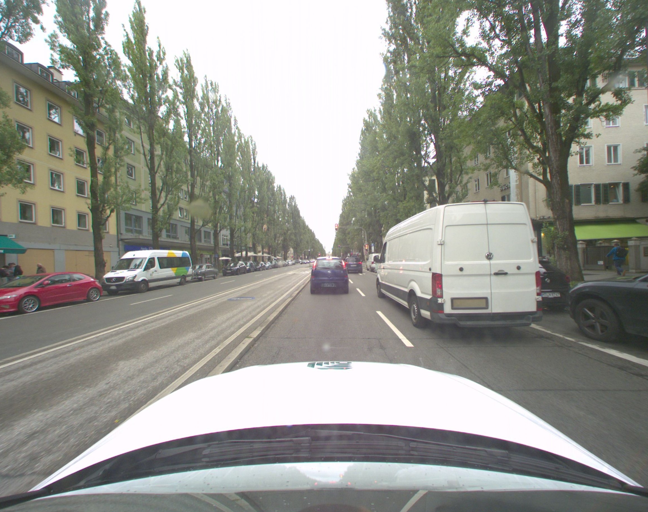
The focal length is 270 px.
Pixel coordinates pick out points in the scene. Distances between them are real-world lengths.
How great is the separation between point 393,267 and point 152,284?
50.4 ft

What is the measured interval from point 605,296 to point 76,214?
33462mm

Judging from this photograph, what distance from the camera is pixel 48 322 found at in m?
7.70

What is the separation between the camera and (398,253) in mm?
7450

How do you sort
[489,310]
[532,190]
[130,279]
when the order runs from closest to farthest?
1. [489,310]
2. [130,279]
3. [532,190]

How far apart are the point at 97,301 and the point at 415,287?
1446cm

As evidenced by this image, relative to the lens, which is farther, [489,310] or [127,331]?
[127,331]

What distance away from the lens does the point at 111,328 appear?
19.8ft

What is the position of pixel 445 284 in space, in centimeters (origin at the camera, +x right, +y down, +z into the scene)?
(209, 49, 465)

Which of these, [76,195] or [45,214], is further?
[76,195]

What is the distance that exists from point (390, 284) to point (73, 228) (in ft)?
94.4

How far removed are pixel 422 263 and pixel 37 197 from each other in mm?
29054

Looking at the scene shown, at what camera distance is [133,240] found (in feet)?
98.5

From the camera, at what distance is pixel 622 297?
515 centimetres

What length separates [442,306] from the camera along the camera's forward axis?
15.9 feet

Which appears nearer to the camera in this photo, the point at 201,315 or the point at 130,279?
the point at 201,315

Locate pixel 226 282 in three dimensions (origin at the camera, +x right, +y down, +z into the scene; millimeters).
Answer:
(-7085, 1940, 19919)

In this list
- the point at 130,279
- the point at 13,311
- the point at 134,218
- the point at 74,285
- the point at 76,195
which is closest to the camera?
the point at 13,311

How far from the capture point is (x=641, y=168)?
64.4 feet

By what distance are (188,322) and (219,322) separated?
0.72m

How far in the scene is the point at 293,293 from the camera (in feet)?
36.4

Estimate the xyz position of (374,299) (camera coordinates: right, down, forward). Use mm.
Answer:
(1861, 1569, 9918)

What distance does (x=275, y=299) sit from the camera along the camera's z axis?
31.3 feet
